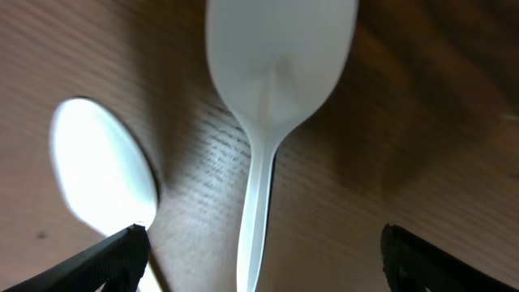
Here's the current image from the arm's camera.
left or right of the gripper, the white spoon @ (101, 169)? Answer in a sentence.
With the gripper as reference, the white spoon @ (101, 169) sits to the left.
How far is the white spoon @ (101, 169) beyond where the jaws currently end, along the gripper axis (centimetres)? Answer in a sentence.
In the pointing direction, the distance still to close between the jaws and the white spoon @ (101, 169) is 1.4 centimeters.
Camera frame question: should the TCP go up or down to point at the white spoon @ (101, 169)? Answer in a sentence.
Going by the hand-eye camera, the hand must shift toward the white spoon @ (101, 169) up.
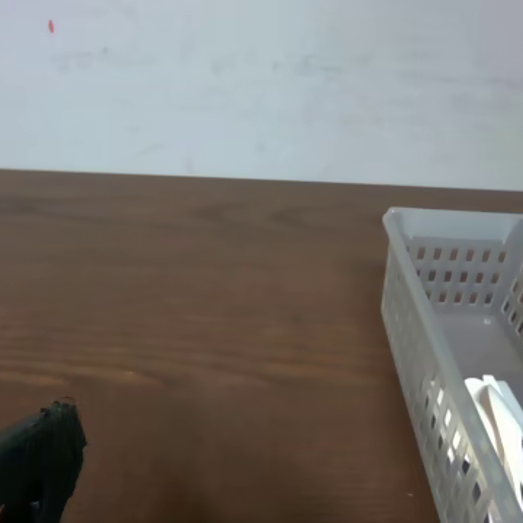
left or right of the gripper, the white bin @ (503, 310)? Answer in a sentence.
With the gripper as reference, the white bin @ (503, 310) sits to the right.
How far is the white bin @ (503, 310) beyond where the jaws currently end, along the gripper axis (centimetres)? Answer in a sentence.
In the pointing direction, the distance still to close between the jaws and the white bin @ (503, 310) is 26.0 centimeters.
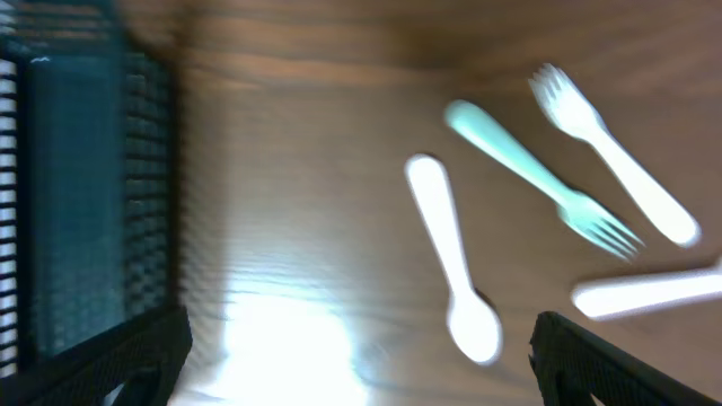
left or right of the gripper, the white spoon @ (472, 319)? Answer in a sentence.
With the gripper as reference, the white spoon @ (472, 319) sits to the right.
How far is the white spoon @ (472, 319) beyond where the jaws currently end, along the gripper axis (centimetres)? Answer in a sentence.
In the pointing direction, the distance still to close between the jaws and the white spoon @ (472, 319) is 14.2 centimeters.
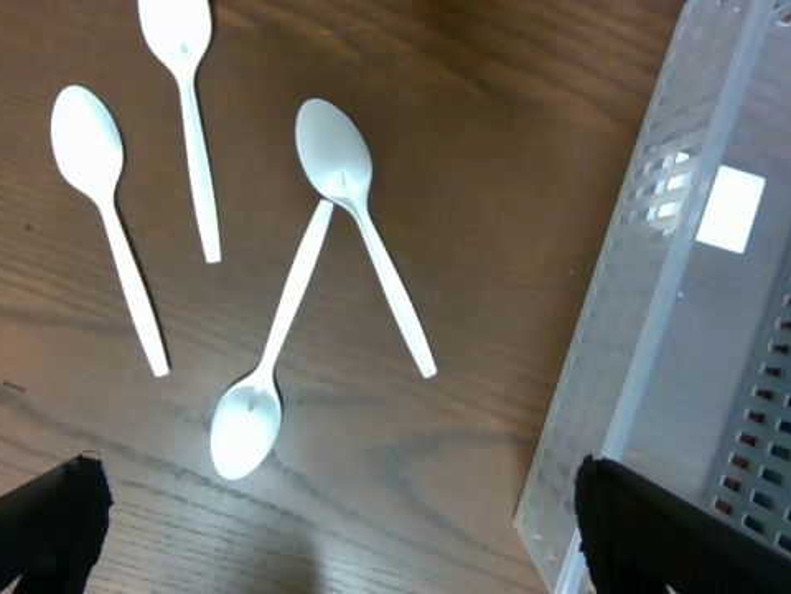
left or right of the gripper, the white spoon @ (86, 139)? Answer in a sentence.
With the gripper as reference, the white spoon @ (86, 139) sits to the left.
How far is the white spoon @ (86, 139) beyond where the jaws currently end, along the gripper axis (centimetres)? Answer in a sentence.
In the pointing direction, the distance still to close between the jaws and the white spoon @ (86, 139) is 23.0 centimeters.
